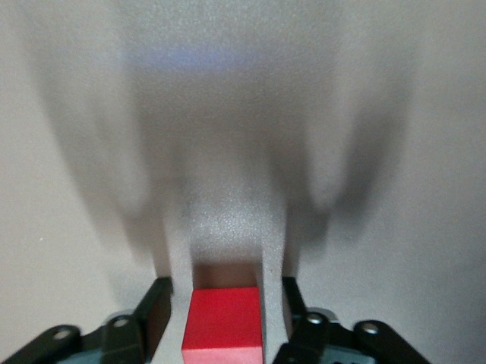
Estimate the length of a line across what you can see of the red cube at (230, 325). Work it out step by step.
Real size ≈ 3.4 cm
Edges: (186, 325), (261, 325)
Apparent size = 261 − 186 = 75 px
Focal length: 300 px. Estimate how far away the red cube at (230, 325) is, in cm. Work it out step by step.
Distance from the camera = focal length × real size / apparent size = 300 × 3.4 / 75 = 13.6 cm
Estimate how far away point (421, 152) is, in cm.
12.5
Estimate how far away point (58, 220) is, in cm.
13.7
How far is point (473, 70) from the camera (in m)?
0.111
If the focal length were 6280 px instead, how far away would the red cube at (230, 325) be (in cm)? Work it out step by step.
Distance from the camera = focal length × real size / apparent size = 6280 × 3.4 / 75 = 284.7 cm
